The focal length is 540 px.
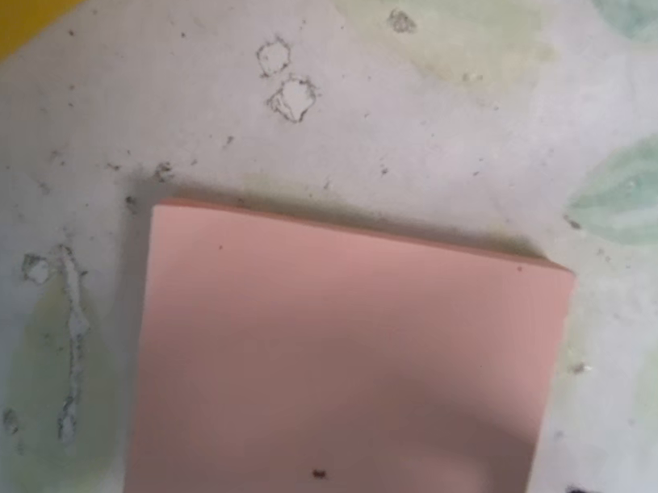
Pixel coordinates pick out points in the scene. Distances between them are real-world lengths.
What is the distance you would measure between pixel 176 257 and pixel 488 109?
6.4 cm

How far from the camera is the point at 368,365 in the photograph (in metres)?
0.102

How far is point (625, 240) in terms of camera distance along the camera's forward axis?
10.8cm

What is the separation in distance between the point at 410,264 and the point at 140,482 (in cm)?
6.5

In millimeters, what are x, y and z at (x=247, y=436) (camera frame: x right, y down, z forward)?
(-16, 33, 104)

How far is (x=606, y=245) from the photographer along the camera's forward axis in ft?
0.356

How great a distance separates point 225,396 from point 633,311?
0.266 ft

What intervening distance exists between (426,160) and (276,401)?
0.051m

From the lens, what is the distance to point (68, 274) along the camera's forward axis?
0.109 meters

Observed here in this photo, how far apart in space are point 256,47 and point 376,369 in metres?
0.061

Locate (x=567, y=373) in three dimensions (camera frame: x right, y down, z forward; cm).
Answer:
(4.8, 2.4, 11.4)

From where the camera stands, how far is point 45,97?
0.333ft

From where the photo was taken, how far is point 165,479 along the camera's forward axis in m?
0.106

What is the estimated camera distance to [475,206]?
107 mm

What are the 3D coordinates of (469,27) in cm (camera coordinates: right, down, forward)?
(2.6, -3.8, 10.0)

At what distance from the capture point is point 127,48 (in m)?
0.100

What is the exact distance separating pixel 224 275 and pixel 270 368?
1.8 centimetres

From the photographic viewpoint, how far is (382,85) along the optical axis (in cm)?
10.2
